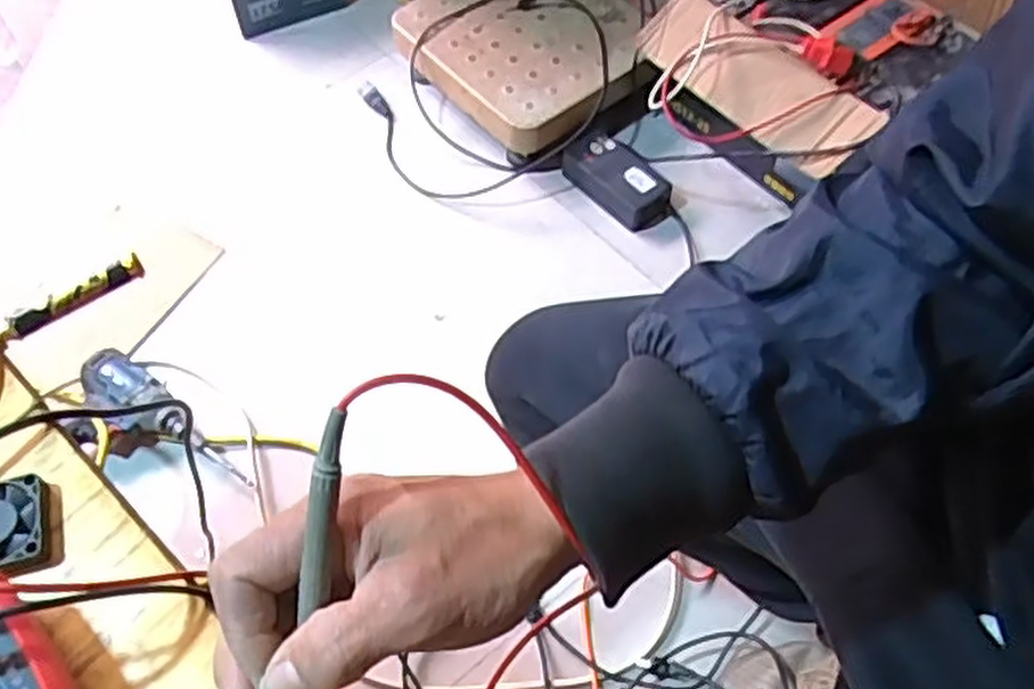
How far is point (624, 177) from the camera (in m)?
1.139
